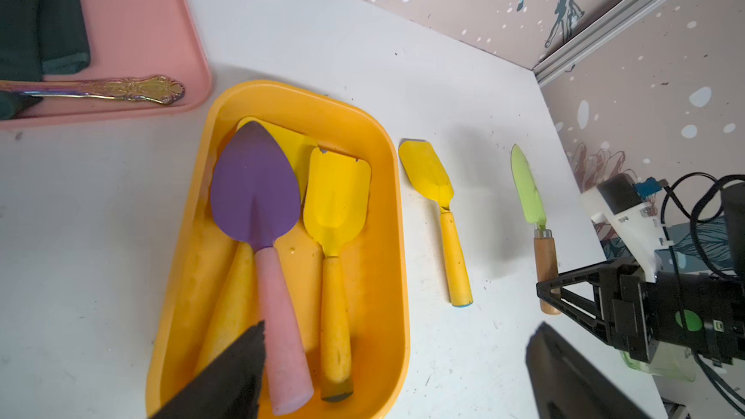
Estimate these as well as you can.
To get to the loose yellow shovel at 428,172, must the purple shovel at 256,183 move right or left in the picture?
Right.
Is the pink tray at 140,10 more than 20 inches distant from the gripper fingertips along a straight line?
No.
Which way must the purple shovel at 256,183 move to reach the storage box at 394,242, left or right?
Right.
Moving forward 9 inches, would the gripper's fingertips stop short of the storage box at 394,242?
No.
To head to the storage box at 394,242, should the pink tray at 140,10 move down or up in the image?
Down.
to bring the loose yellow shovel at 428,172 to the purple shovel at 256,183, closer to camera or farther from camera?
Closer.
